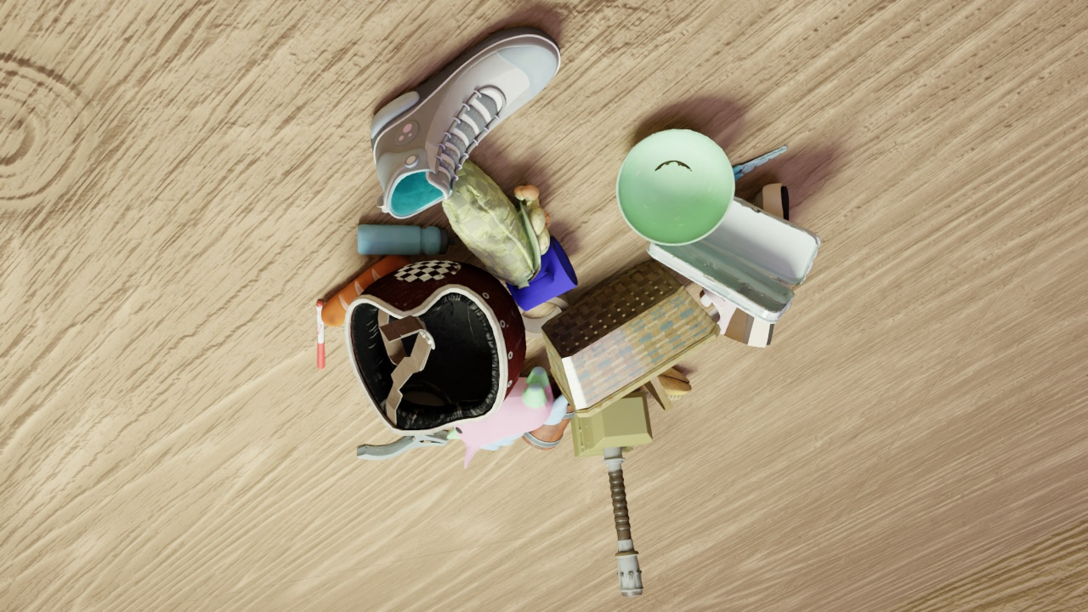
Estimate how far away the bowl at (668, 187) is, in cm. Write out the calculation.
Edge pixels: (616, 187), (734, 187)
Real span ≈ 15.7 cm
Span in the image = 734 − 616 = 118 px
Focal length ≈ 780 px
Depth = focal length × real span / span in the image = 780 × 15.7 / 118 = 103.8 cm
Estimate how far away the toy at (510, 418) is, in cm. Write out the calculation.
Edge pixels: (465, 467), (563, 396)
Real span ≈ 20.2 cm
Span in the image = √((563 − 465)² + (467 − 396)²) = 121 px
Depth = focal length × real span / span in the image = 780 × 20.2 / 121 = 130.2 cm
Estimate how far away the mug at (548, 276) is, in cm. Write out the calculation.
Edge pixels: (509, 292), (568, 259)
Real span ≈ 9.6 cm
Span in the image = √((568 − 509)² + (292 − 259)²) = 68 px
Depth = focal length × real span / span in the image = 780 × 9.6 / 68 = 110.1 cm
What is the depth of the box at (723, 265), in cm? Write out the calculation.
Edge pixels: (651, 243), (780, 318)
Real span ≈ 20.4 cm
Span in the image = √((780 − 651)² + (318 − 243)²) = 149 px
Depth = focal length × real span / span in the image = 780 × 20.4 / 149 = 106.8 cm
